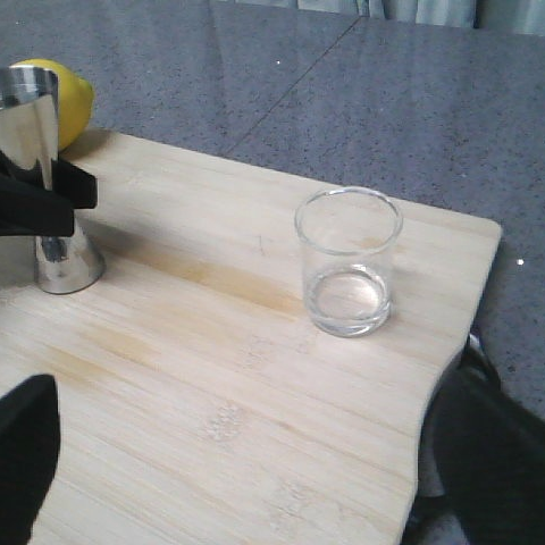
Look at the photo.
Q: Compute the distance along the gripper's forward axis from the finger tips to the lemon.
A: 5 inches B: 8 inches C: 21 inches D: 13 inches
A: D
Q: By how much, and which way, is the lemon off to the side of the gripper?
A: 5 inches to the right B: 5 inches to the left
A: B
